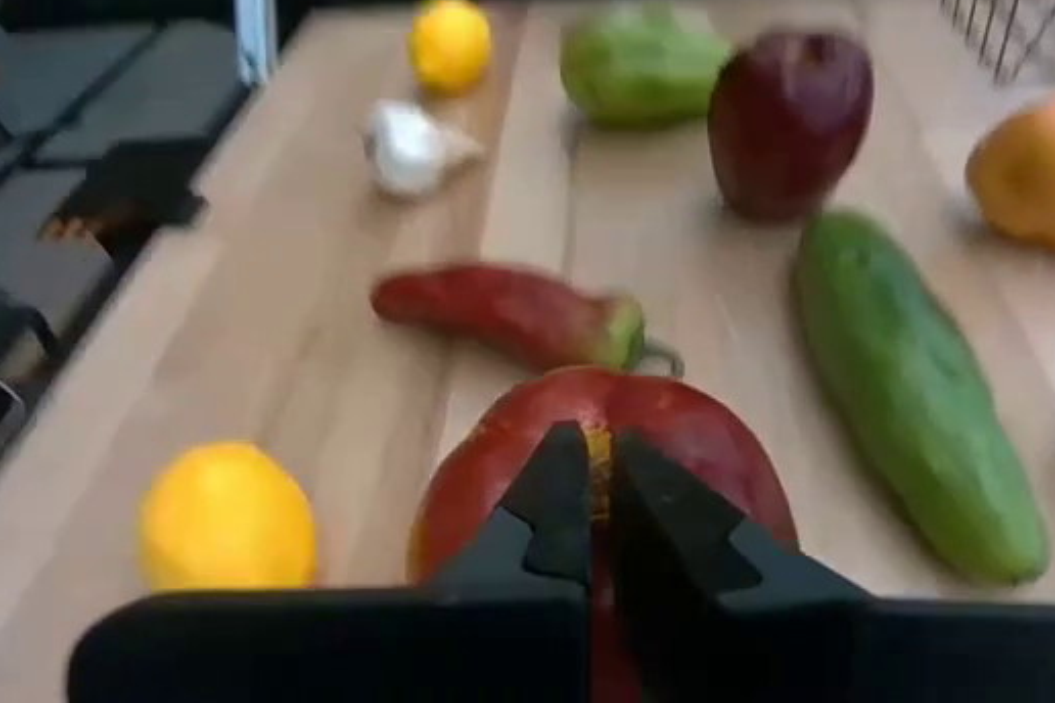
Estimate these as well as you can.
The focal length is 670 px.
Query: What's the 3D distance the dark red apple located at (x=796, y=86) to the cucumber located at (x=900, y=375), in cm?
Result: 12.8 cm
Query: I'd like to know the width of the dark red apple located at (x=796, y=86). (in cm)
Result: 6.7 cm
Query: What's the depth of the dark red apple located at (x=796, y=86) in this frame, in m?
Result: 0.271 m
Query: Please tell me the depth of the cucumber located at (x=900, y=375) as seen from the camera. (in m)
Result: 0.216 m
